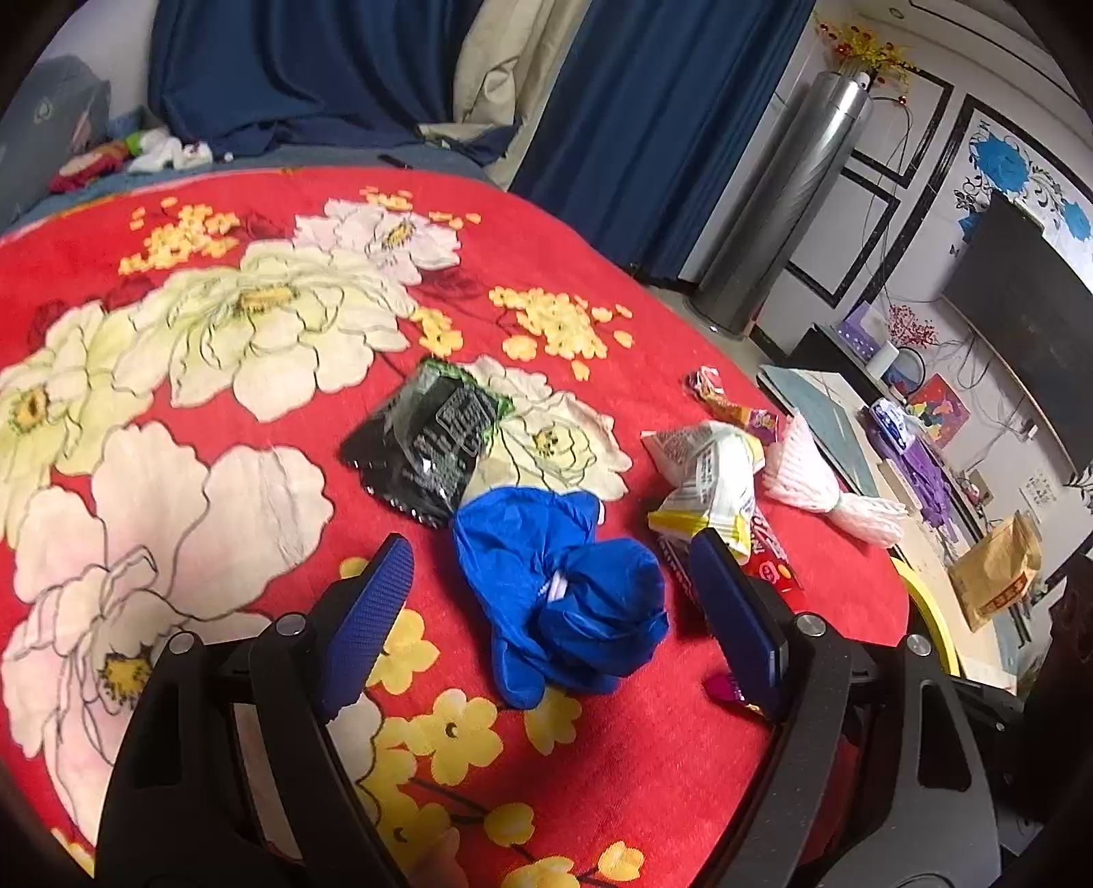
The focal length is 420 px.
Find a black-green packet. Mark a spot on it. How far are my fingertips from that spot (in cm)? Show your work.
Where the fingertips would meet: at (545, 544), depth ≈ 13.1 cm
Black-green packet: at (427, 441), depth ≈ 14.8 cm
Forward = object depth - fingertip depth = 14.8 - 13.1 = 1.7 cm
Right of the fingertips ≈ -4.2 cm
Down from the fingertips ≈ -3.2 cm
Total distance = sqrt(forward^2 + right^2 + down^2) = sqrt(1.7^2 + (-4.2)^2 + (-3.2)^2) = 5.5 cm
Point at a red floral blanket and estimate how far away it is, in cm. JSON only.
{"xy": [205, 287], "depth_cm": 17.2}
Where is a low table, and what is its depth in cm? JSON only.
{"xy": [841, 438], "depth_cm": 80.1}
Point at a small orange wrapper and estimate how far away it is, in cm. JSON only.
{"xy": [725, 400], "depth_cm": 29.6}
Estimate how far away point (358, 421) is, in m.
0.157
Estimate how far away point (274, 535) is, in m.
0.111
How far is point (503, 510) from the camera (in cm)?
13.6
